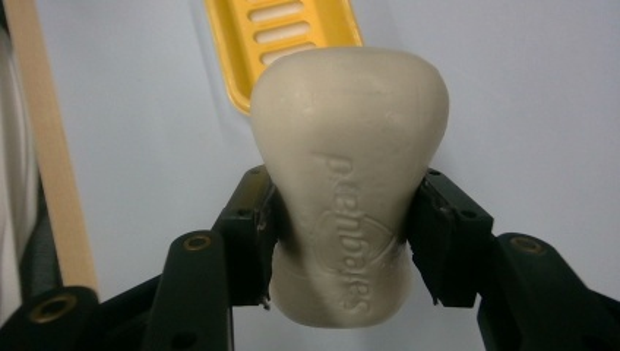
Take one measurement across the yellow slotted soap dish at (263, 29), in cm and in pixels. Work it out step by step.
Physical size ≈ 9.1 cm
Edge pixels: (220, 58), (356, 23)
Apparent size = √((356 - 220)² + (58 - 23)²) = 140 px
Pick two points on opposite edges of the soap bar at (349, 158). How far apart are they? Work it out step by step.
Physical size ≈ 7.6 cm
Edge pixels: (349, 47), (349, 326)
Apparent size = 326 - 47 = 279 px
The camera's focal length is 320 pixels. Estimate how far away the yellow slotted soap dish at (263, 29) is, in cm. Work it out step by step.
Depth = focal length × physical size / apparent size = 320 × 9.1 / 140 = 20.8 cm
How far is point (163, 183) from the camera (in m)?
0.223
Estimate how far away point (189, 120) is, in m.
0.229
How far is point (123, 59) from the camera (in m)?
0.231
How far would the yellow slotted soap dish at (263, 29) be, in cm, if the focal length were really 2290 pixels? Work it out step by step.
Depth = focal length × physical size / apparent size = 2290 × 9.1 / 140 = 148.8 cm
